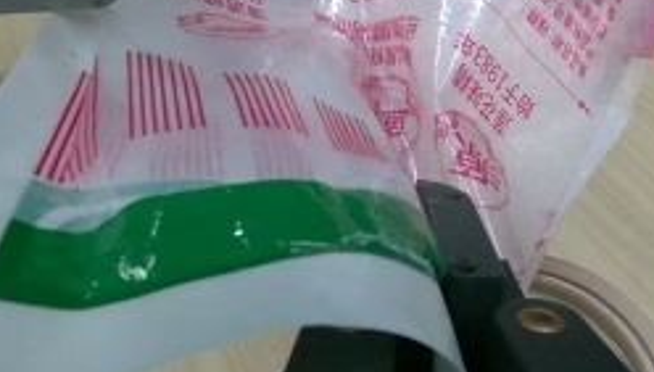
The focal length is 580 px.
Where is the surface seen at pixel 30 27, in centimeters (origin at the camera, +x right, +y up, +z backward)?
(-19.5, 10.5, -39.2)

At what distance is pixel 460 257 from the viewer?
0.082m

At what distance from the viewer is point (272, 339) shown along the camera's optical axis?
24.8cm

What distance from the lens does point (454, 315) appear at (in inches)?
3.07

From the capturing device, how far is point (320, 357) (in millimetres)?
66

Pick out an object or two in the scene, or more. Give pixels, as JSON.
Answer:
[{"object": "green band", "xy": [201, 233]}, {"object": "film", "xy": [439, 46]}]

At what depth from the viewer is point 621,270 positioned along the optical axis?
0.251 m

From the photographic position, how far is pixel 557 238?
10.35 inches

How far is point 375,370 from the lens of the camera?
6.3 centimetres

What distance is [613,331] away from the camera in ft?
0.477
